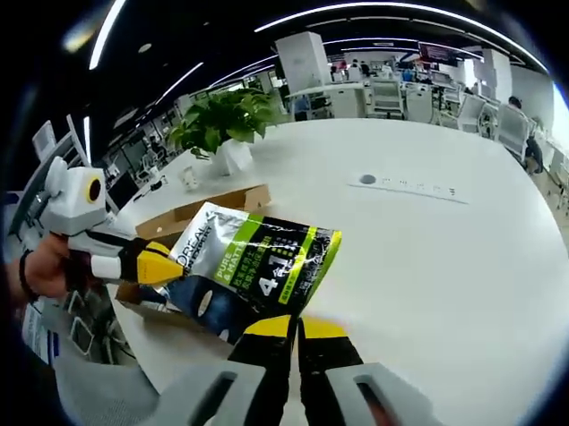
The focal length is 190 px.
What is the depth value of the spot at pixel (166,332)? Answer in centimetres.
24.8
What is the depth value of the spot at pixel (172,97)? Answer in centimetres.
456.2
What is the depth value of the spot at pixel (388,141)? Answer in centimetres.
54.5
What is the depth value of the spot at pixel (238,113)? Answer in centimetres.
53.9
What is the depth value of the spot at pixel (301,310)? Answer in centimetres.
12.2
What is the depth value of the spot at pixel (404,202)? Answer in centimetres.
32.1
